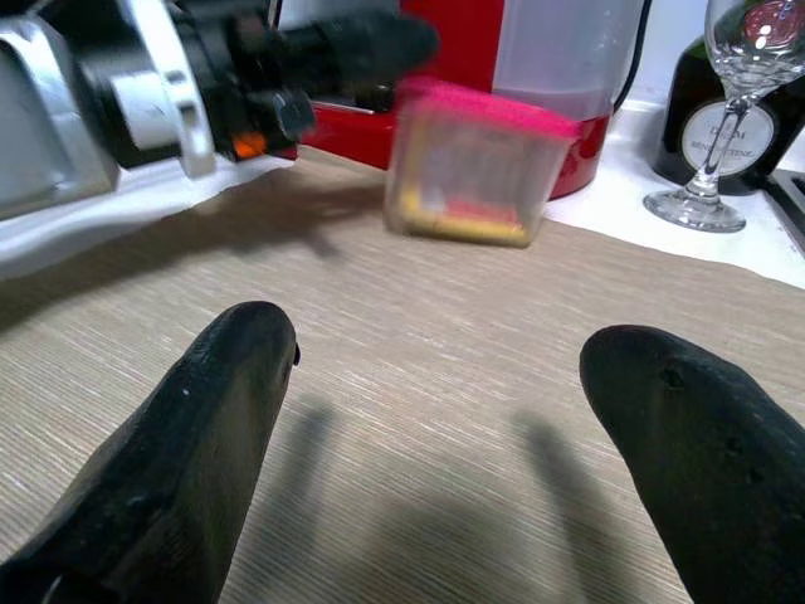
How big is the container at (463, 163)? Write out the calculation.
Real size: about 8.7 cm
Edges: (394, 152), (555, 179)
Size in pixels = sqrt((555 - 394)^2 + (179 - 152)^2) = 163 px
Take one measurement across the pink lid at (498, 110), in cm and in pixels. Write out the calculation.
Real size: about 9.6 cm
Edges: (401, 88), (580, 129)
Size in pixels = sqrt((580 - 401)^2 + (129 - 88)^2) = 184 px
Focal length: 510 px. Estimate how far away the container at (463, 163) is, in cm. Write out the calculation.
Depth = focal length * real size / size in pixels = 510 * 8.7 / 163 = 27.2 cm
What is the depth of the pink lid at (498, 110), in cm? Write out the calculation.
Depth = focal length * real size / size in pixels = 510 * 9.6 / 184 = 26.6 cm
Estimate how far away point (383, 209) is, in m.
0.308
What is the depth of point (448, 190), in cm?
26.8
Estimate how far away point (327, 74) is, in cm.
20.3
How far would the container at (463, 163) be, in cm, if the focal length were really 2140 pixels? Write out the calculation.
Depth = focal length * real size / size in pixels = 2140 * 8.7 / 163 = 114.2 cm
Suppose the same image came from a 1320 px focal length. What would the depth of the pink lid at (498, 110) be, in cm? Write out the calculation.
Depth = focal length * real size / size in pixels = 1320 * 9.6 / 184 = 68.9 cm
